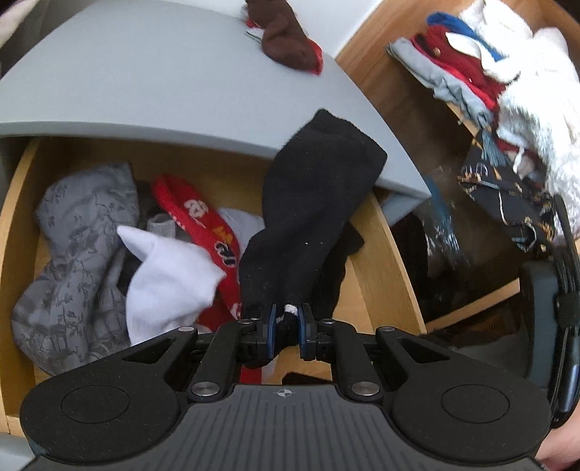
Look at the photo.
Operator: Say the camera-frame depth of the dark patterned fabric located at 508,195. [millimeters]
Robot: 258 mm
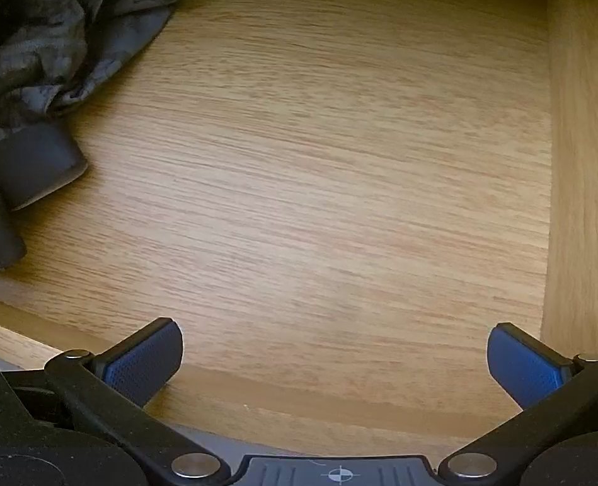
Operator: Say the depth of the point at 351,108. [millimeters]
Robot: 231 mm
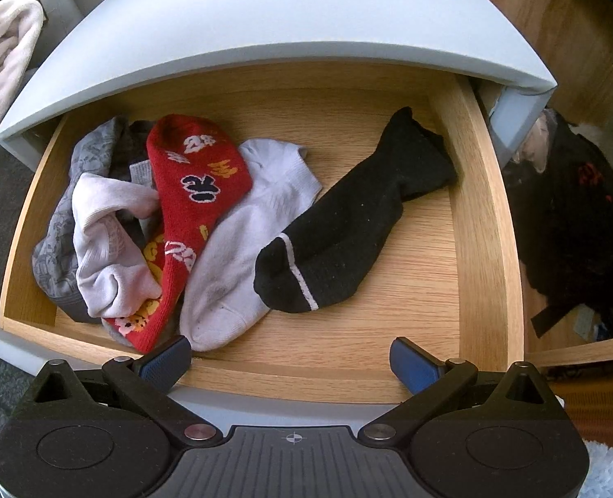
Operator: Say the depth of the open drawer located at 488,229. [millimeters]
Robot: 160 mm
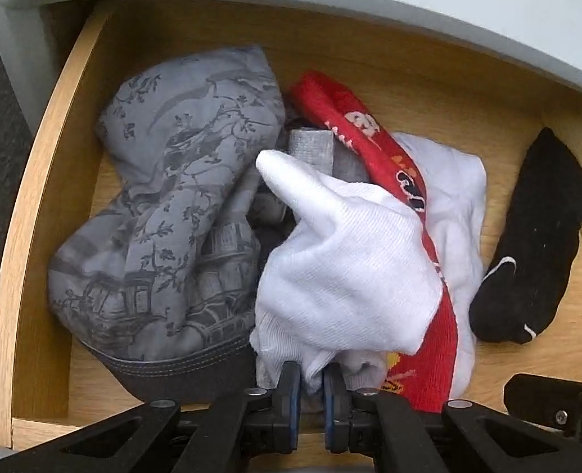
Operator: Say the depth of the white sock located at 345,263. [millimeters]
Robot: 106 mm
